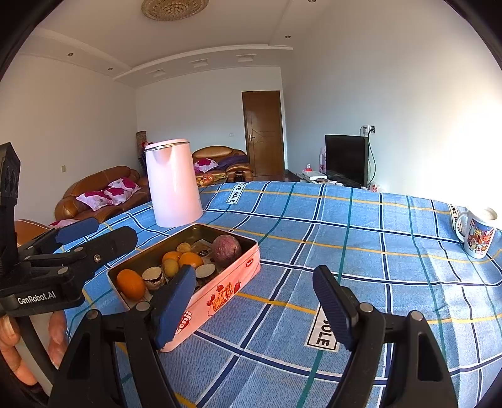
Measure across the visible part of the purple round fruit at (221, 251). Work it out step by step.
True size ≈ 5.0 cm
Edges: (211, 258), (239, 242)
Size in pixels = √((239 - 211)² + (258 - 242)²) = 32 px
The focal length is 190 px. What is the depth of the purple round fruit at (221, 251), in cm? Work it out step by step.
Distance from the camera = focal length × true size / size in pixels = 190 × 5.0 / 32 = 29.7 cm
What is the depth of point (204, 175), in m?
3.15
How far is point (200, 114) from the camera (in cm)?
377.8
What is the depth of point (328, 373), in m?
0.13
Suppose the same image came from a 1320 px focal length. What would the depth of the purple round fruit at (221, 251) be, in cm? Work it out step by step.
Distance from the camera = focal length × true size / size in pixels = 1320 × 5.0 / 32 = 206.2 cm
